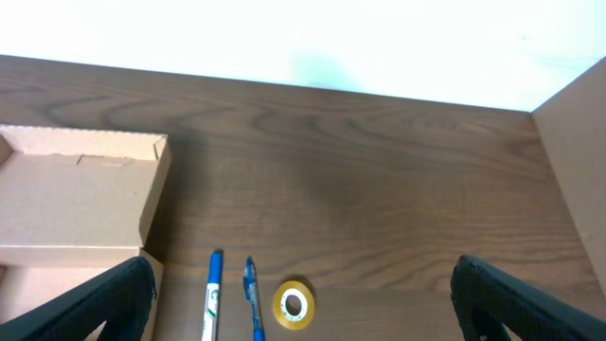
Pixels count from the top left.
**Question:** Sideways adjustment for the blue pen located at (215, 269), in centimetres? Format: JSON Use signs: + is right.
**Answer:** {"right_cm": -11.3}

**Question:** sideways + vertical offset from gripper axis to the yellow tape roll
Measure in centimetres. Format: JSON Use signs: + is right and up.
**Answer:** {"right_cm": -1.0, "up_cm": -23.5}

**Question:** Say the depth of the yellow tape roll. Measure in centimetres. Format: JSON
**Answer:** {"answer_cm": 39.8}

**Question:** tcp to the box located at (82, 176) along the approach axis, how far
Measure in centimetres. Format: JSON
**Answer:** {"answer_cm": 26.1}

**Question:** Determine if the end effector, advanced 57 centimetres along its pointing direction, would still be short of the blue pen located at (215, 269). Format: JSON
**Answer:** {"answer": false}

